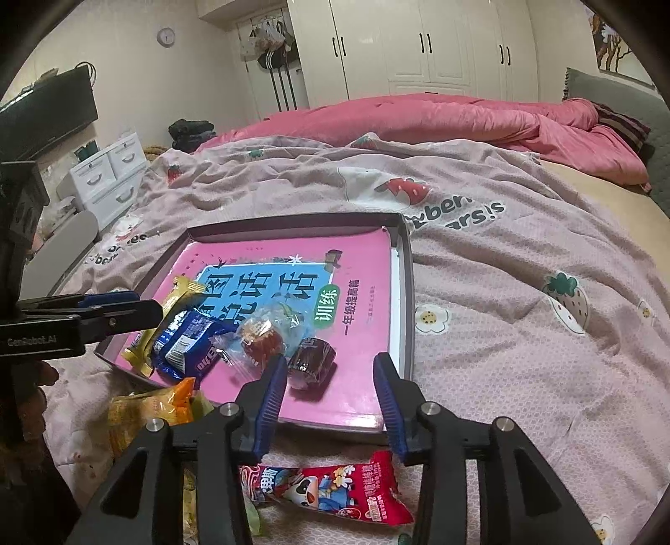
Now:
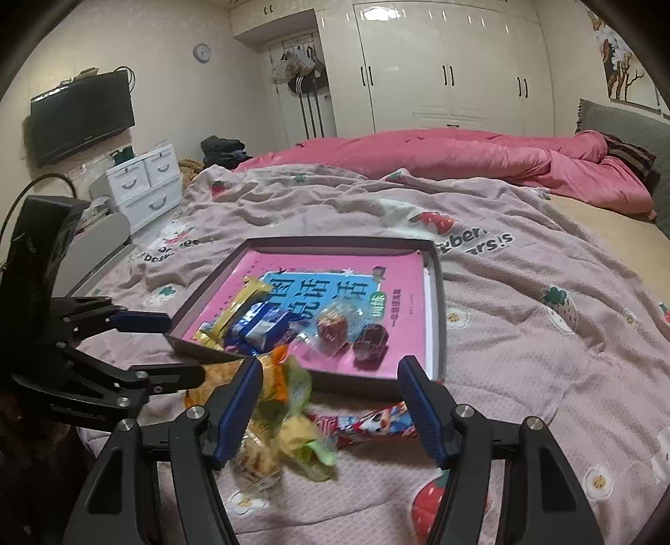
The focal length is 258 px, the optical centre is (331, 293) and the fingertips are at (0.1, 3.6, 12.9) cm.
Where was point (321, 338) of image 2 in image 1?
[247, 358]
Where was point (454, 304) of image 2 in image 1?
[431, 297]
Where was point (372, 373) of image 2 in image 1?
[312, 405]
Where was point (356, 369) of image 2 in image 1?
[292, 400]
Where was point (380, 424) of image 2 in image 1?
[305, 497]
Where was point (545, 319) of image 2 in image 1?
[550, 315]
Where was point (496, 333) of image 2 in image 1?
[487, 340]
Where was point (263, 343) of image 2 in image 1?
[183, 367]
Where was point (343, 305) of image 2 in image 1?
[273, 312]
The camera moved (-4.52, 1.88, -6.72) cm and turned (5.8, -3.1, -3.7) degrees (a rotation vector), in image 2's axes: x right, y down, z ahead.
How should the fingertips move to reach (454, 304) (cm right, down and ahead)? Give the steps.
In image 1: (431, 297)
Lens distortion: small
Corrected for the turn = (431, 297) rotated by (-5.8, 3.1, 3.7) degrees = (447, 331)
Shift in y = 331 − 304 = 27 px
Pixels from centre = 331 − 293 = 38 px
Depth = (focal length × move down − pixels from centre × move ahead) ÷ shift = (258 × 1.88 − 38 × (-6.72)) ÷ 27 = (485.04 − (-255.36)) ÷ 27 = 740.4 ÷ 27 = 27.4 cm
Right of the camera ≈ 14.2 cm
Down from the camera ≈ 1.2 cm
From the fingertips = (right, down, depth) − fingertips = (14.2, 1.2, 27.4) − (0.1, 3.6, 12.9) = (14.1, -2.4, 14.5) cm
Would the fingertips close on that exact spot? no
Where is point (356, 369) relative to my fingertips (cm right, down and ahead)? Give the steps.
In image 1: (292, 400)
Lens distortion: small
Corrected for the turn = (292, 400) rotated by (-5.8, 3.1, 3.7) degrees = (297, 429)
Shift in y = 429 − 369 = 60 px
Pixels from centre = 429 − 293 = 136 px
Depth = (focal length × move down − pixels from centre × move ahead) ÷ shift = (258 × 1.88 − 136 × (-6.72)) ÷ 60 = (485.04 − (-913.92)) ÷ 60 = 1398.96 ÷ 60 = 23.3 cm
Right of the camera ≈ 2.3 cm
Down from the camera ≈ 7.1 cm
From the fingertips = (right, down, depth) − fingertips = (2.3, 7.1, 23.3) − (0.1, 3.6, 12.9) = (2.2, 3.5, 10.4) cm
Would the fingertips close on that exact spot? no
